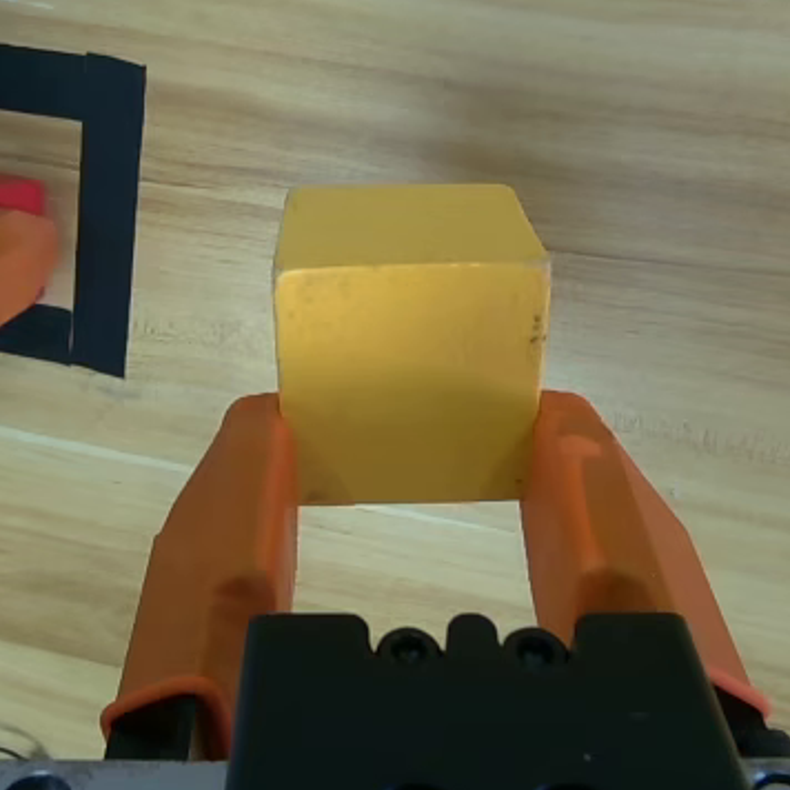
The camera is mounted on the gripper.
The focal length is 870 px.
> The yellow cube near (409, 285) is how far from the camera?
125 millimeters
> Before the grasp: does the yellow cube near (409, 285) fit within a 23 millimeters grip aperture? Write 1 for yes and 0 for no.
0
